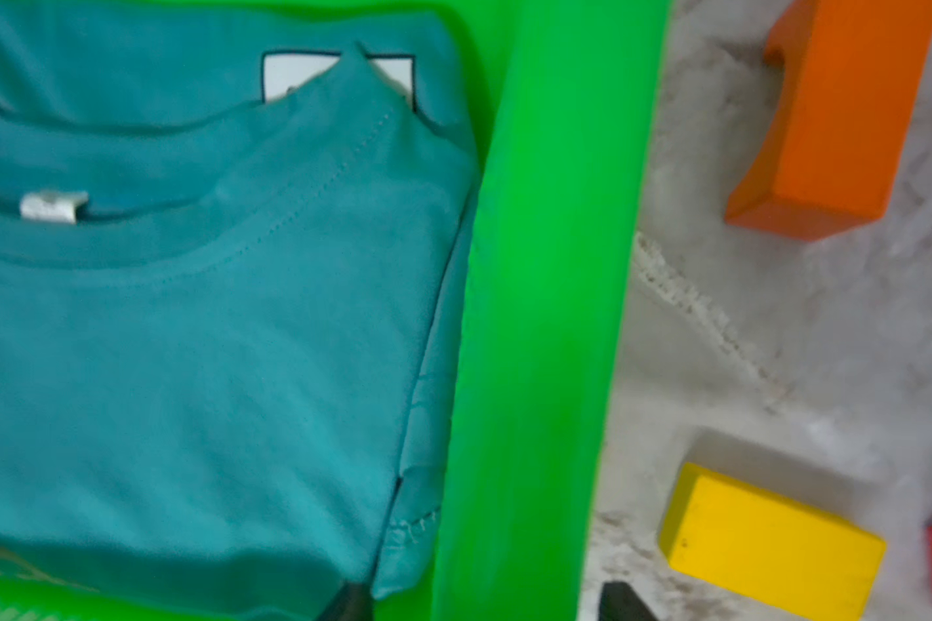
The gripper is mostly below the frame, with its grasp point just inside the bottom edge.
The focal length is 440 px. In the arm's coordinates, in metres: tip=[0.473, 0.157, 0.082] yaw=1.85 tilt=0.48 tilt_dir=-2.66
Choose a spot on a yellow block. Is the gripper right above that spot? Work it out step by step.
Yellow block: pixel (767, 549)
Where the gripper would land: (508, 508)
Error right in the picture ≈ 0.080 m
Error up in the picture ≈ -0.004 m
Picture right, in the arm's axes = (cos(yaw), sin(yaw)) = (cos(1.85), sin(1.85)) = (-0.276, 0.961)
Picture up, in the arm's axes = (-sin(yaw), cos(yaw)) = (-0.961, -0.276)
Move = error right × picture right + error up × picture up = 0.080 × (-0.276, 0.961) + (-0.004) × (-0.961, -0.276) = (-0.018, 0.078) m
Goal = tip + move = (0.473, 0.157) + (-0.018, 0.078) = (0.455, 0.235) m
Distance to move = √((-0.018)² + 0.078²) = 0.080 m
Lined up (within 0.02 m)? 0.080 ≥ 0.02, so no
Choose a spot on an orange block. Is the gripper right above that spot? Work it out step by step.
Orange block: pixel (835, 100)
Where the gripper would land: (508, 508)
Error right in the picture ≈ 0.086 m
Error up in the picture ≈ 0.113 m
Picture right, in the arm's axes = (cos(yaw), sin(yaw)) = (cos(1.85), sin(1.85)) = (-0.276, 0.961)
Picture up, in the arm's axes = (-sin(yaw), cos(yaw)) = (-0.961, -0.276)
Move = error right × picture right + error up × picture up = 0.086 × (-0.276, 0.961) + 0.113 × (-0.961, -0.276) = (-0.132, 0.051) m
Goal = tip + move = (0.473, 0.157) + (-0.132, 0.051) = (0.341, 0.208) m
Distance to move = √((-0.132)² + 0.051²) = 0.142 m
Lined up (within 0.02 m)? 0.142 ≥ 0.02, so no
